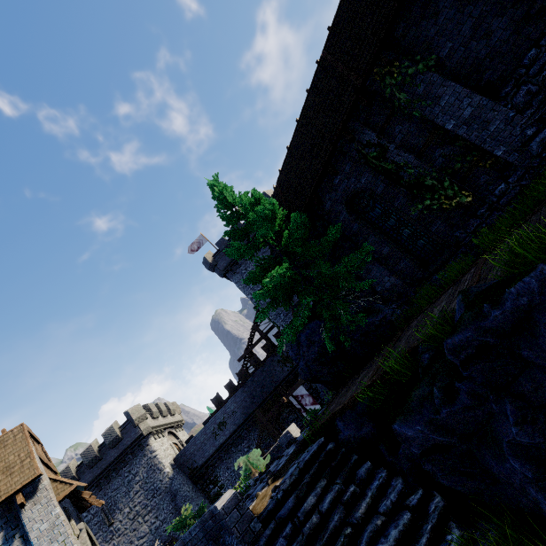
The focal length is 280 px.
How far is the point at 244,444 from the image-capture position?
2994 centimetres

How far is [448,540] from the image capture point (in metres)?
3.81

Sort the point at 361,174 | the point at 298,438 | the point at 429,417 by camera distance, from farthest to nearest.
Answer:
the point at 361,174
the point at 298,438
the point at 429,417

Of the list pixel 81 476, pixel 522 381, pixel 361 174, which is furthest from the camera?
pixel 81 476

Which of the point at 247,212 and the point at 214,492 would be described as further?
the point at 214,492

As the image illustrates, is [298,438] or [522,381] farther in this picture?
[298,438]

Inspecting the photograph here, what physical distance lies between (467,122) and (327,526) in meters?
9.98

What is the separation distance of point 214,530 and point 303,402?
736 inches

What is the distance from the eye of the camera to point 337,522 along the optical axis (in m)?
4.76

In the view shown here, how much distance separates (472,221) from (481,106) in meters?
3.09

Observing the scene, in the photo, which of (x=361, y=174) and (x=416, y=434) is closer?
(x=416, y=434)

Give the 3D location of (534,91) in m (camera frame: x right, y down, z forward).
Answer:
(6.34, -4.39, 6.74)

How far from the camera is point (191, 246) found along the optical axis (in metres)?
35.8

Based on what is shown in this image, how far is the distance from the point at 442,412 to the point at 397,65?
30.6 ft

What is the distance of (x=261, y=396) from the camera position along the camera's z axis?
99.7 feet

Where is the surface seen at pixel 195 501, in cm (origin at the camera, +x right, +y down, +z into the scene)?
(-741, 2177, 2753)

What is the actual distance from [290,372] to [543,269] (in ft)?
97.6

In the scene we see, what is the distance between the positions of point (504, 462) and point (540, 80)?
27.5 feet

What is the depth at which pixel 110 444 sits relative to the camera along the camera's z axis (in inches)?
1151

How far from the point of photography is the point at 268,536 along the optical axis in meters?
5.14

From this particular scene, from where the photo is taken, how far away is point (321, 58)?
11316 mm

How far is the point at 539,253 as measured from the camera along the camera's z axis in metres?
3.24

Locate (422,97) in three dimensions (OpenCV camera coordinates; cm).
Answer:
(439, -518, 822)
